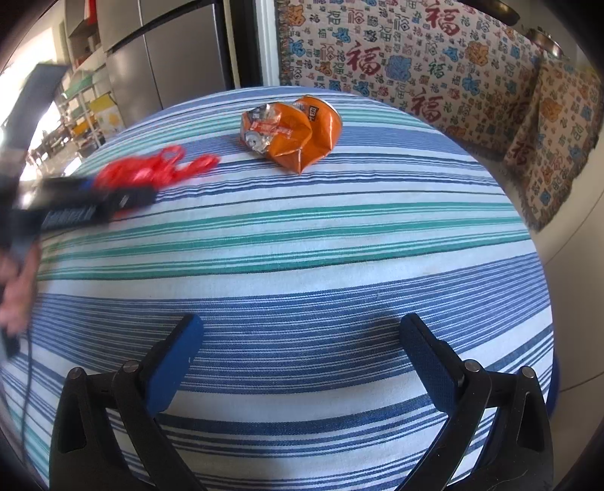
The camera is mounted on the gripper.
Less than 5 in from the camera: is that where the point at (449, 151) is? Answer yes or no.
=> no
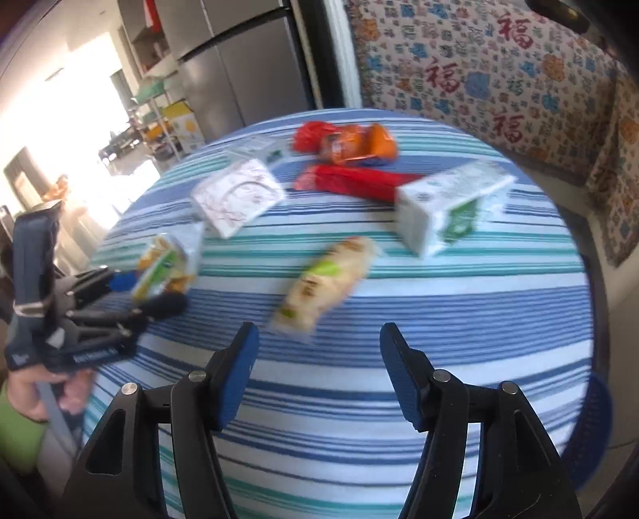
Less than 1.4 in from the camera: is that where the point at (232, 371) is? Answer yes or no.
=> no
